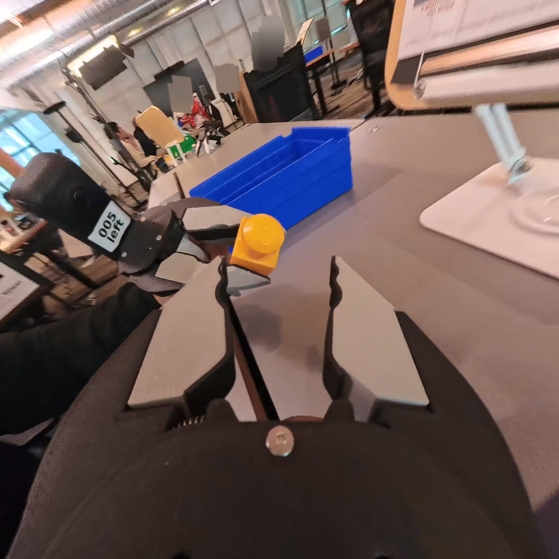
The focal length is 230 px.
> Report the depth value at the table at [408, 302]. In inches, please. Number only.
9.4
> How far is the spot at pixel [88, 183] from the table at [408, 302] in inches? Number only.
11.9
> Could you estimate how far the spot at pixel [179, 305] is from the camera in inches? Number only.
3.6
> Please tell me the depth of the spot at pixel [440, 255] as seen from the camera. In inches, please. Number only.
10.4
